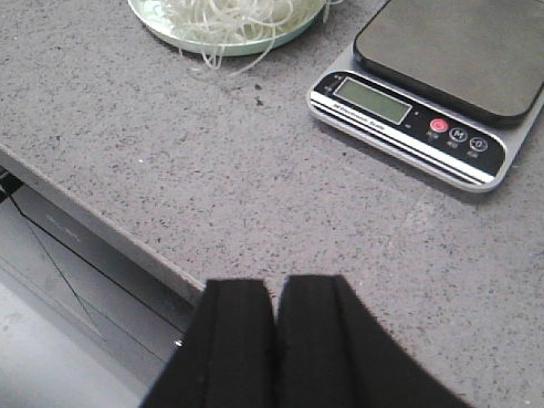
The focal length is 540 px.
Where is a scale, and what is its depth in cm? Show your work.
Pixel: (445, 81)
Edges: (365, 26), (537, 113)
Apparent size = sqrt((537 - 365)^2 + (113 - 26)^2) = 193 px
Physical size: about 14.0 cm
Distance = focal length * physical size / apparent size = 540 * 14.0 / 193 = 39.2 cm
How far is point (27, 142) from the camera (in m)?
0.401
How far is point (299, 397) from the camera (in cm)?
7.8
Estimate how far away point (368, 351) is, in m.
0.084
